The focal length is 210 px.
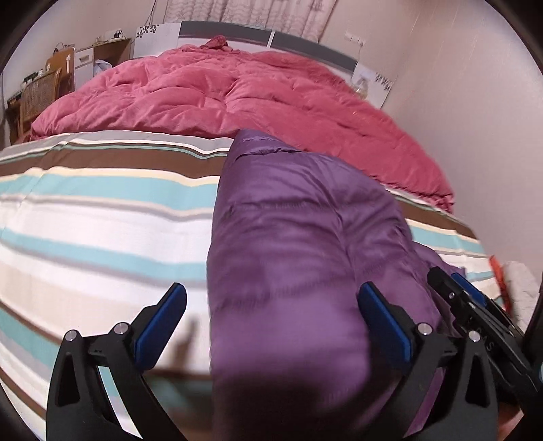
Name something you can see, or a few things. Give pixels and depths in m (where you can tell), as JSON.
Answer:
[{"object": "pink quilt", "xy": [238, 88], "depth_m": 0.600}, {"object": "striped sheet", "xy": [101, 217]}]

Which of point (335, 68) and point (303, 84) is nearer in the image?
point (303, 84)

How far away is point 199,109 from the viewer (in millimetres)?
479

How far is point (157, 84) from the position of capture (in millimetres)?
521

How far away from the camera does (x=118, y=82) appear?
482 millimetres

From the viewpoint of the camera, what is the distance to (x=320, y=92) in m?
0.82

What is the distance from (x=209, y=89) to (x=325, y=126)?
15.81 inches

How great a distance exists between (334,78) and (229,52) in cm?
93.5

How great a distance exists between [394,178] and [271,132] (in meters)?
0.45

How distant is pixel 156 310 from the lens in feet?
0.27

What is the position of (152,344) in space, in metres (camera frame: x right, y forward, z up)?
(-0.050, 0.068, -0.050)

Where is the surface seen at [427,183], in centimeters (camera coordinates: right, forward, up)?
(63.0, 63.7, 17.1)

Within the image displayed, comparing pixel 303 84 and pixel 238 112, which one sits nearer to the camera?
pixel 238 112

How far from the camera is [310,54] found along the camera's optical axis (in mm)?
1521

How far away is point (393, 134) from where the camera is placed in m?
0.84

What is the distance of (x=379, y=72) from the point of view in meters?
1.60

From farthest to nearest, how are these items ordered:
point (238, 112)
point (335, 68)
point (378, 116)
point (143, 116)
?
point (335, 68) > point (378, 116) > point (238, 112) > point (143, 116)

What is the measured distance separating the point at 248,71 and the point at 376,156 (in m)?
0.83
